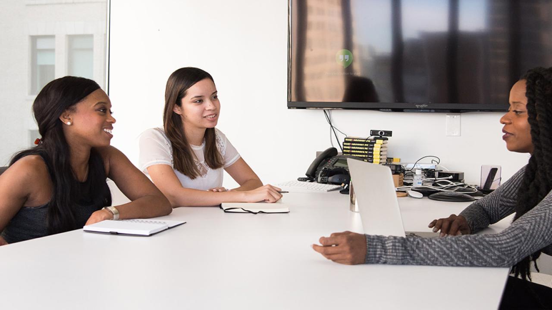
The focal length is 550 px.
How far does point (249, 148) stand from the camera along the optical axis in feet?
12.5

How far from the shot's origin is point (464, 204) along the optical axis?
7.61ft

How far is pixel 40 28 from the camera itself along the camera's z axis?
3.91 metres

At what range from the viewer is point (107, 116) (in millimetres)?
2014

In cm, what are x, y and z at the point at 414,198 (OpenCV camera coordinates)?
(61, 19, 246)

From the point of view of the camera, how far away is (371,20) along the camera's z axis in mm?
3564

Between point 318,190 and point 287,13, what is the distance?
1558 millimetres

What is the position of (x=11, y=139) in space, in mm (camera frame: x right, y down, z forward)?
(-1837, -109, 3844)

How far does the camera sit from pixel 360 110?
11.8 feet

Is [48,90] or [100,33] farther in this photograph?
[100,33]

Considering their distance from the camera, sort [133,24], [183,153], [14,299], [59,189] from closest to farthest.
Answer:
1. [14,299]
2. [59,189]
3. [183,153]
4. [133,24]

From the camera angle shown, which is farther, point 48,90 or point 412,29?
point 412,29

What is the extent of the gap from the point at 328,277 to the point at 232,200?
101 centimetres

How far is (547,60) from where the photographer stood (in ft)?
10.8

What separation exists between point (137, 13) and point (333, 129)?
5.44ft

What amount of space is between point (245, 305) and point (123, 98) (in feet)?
10.9

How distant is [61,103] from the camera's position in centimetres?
189

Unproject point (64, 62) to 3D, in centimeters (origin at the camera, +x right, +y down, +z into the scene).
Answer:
(-153, -67, 402)

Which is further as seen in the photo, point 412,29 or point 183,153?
point 412,29

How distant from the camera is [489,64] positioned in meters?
3.40

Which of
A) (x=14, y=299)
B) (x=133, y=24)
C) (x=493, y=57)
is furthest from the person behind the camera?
(x=133, y=24)

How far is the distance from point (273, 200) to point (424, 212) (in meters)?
0.56

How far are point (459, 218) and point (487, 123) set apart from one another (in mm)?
1943
